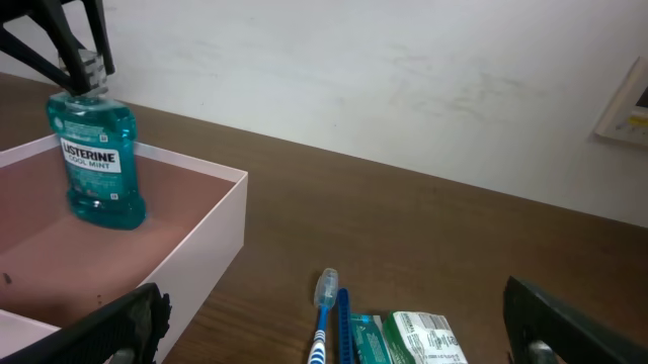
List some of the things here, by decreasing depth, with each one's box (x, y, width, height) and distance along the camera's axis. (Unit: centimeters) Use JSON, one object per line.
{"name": "blue white toothbrush", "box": [307, 268, 31, 96], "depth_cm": 30.4}
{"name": "white box", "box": [0, 135, 247, 228], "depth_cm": 23.3}

